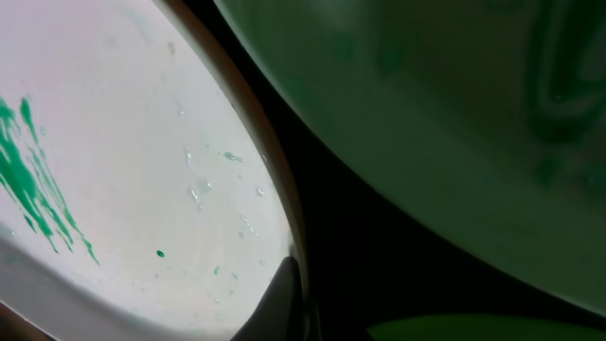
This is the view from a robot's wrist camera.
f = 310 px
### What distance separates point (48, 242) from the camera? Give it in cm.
Estimated at 13.4 centimetres.

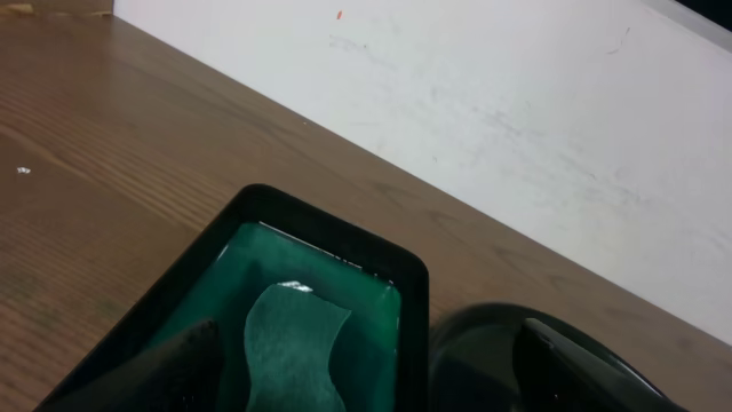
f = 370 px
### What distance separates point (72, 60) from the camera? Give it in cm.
Estimated at 44.2 centimetres.

